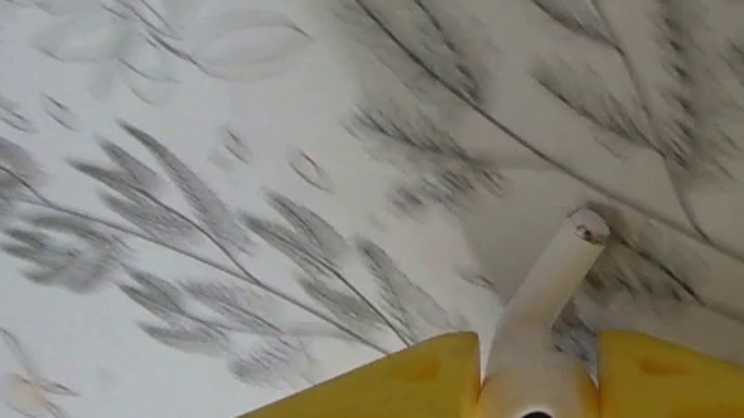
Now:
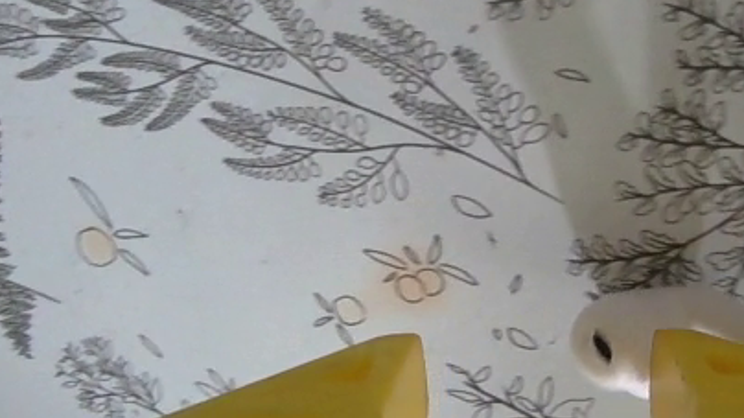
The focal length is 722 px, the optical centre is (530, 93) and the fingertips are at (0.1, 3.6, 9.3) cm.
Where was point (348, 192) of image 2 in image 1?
[262, 372]
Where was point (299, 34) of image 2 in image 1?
[210, 213]
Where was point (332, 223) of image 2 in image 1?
[247, 400]
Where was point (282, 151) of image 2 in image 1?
[198, 325]
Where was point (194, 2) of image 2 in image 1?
[110, 173]
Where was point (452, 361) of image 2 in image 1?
out of view
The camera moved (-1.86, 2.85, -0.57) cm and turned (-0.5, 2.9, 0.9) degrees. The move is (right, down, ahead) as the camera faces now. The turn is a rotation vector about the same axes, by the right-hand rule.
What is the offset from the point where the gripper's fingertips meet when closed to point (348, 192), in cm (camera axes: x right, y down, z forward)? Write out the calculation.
Match in image 1: (262, 372)
Lens distortion: small
Corrected for the turn = (262, 372) rotated by (0.5, -2.9, -0.9) degrees = (225, 375)
Shift in y = 375 - 192 = 183 px
Pixels from centre = 375 - 93 = 282 px
Depth = (focal length * move down - pixels from centre * move ahead) / shift = (722 * 2.85 - 282 * (-0.57)) / 183 = (2057.7 - (-160.74)) / 183 = 2218.44 / 183 = 12.1 cm
Right of the camera = (x - centre x) * depth / focal length = (348 - 530) * 12.1 / 722 = -3.1 cm
Down from the camera = (y - centre y) * depth / focal length = (192 - 93) * 12.1 / 722 = 1.7 cm
From the fingertips = (right, down, depth) - fingertips = (-3.1, 1.7, 12.1) - (0.1, 3.6, 9.3) = (-3.2, -1.9, 2.8) cm
Is that point where the fingertips would close? no
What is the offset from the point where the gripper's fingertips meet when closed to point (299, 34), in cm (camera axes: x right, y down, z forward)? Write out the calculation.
Match in image 1: (210, 213)
Lens distortion: small
Corrected for the turn = (210, 213) rotated by (0.5, -2.9, -0.9) degrees = (168, 215)
Shift in y = 215 - 34 = 181 px
Pixels from centre = 215 - 93 = 122 px
Depth = (focal length * move down - pixels from centre * move ahead) / shift = (722 * 2.85 - 122 * (-0.57)) / 181 = (2057.7 - (-69.54)) / 181 = 2127.24 / 181 = 11.8 cm
Right of the camera = (x - centre x) * depth / focal length = (299 - 530) * 11.8 / 722 = -3.8 cm
Down from the camera = (y - centre y) * depth / focal length = (34 - 93) * 11.8 / 722 = -1.0 cm
From the fingertips = (right, down, depth) - fingertips = (-3.8, -1.0, 11.8) - (0.1, 3.6, 9.3) = (-3.9, -4.6, 2.5) cm
Is that point where the fingertips would close? no
